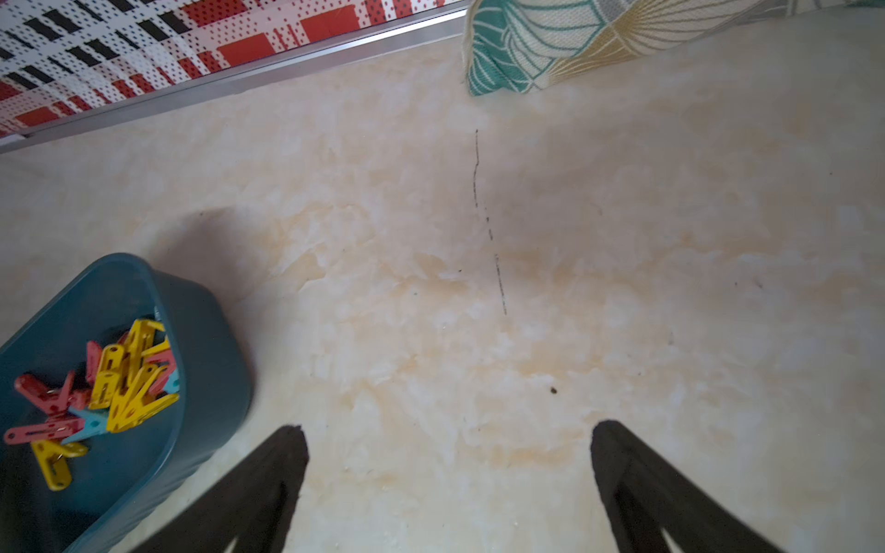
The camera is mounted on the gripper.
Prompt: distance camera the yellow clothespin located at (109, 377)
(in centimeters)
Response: approx. 25.5 cm

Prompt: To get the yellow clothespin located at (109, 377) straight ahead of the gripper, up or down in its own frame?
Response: down

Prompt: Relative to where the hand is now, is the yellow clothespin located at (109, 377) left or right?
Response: left

